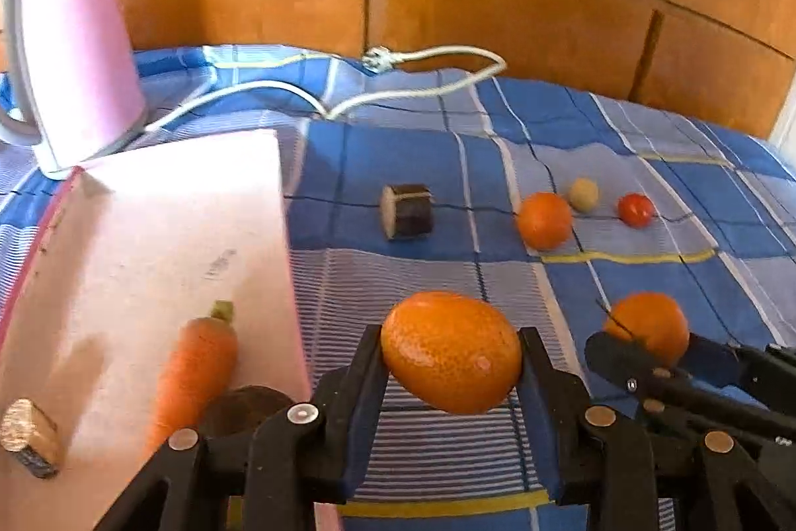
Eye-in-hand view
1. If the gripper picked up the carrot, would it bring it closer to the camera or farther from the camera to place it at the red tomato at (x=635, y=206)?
Farther
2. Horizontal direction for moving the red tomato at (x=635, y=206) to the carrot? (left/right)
Left
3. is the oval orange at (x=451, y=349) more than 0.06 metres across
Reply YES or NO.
NO
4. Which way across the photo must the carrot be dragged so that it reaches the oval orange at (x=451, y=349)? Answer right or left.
Right
